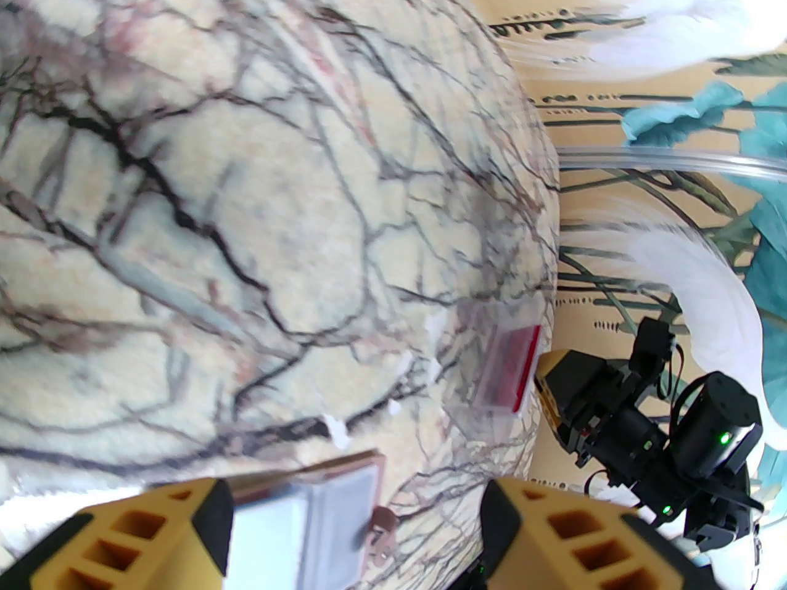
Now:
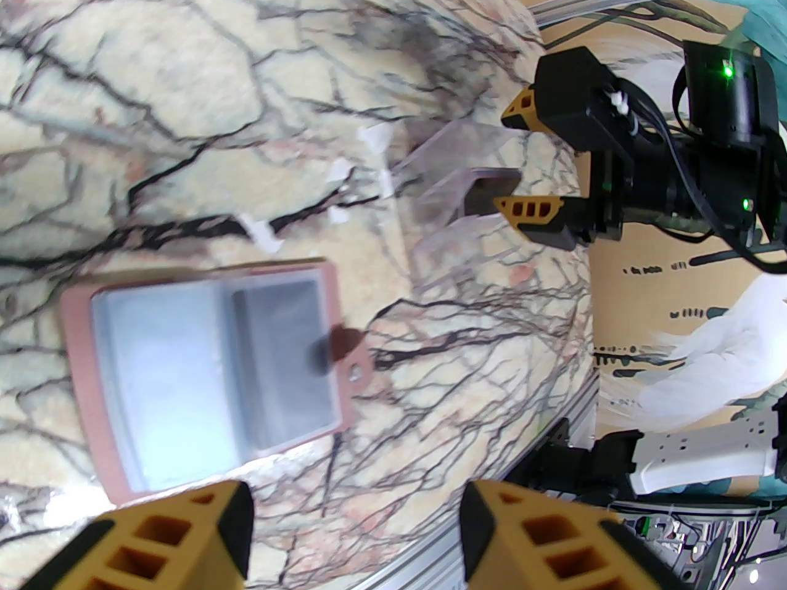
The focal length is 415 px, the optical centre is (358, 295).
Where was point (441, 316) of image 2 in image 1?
[437, 481]
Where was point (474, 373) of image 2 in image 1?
[445, 521]
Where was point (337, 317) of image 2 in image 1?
[377, 501]
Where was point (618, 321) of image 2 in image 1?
[555, 460]
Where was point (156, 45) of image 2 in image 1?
[284, 201]
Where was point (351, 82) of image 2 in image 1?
[431, 265]
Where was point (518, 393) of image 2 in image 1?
[468, 530]
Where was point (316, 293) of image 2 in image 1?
[370, 486]
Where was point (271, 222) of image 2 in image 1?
[347, 421]
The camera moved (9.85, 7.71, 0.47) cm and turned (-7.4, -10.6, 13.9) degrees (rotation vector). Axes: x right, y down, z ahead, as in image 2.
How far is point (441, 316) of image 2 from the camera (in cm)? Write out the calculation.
Match in image 1: (437, 481)
Lens distortion: too large to triangulate
Estimated depth ≈ 32.9 cm
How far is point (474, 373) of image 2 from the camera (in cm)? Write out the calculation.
Match in image 1: (445, 521)
Lens distortion: too large to triangulate
Estimated depth ≈ 36.2 cm
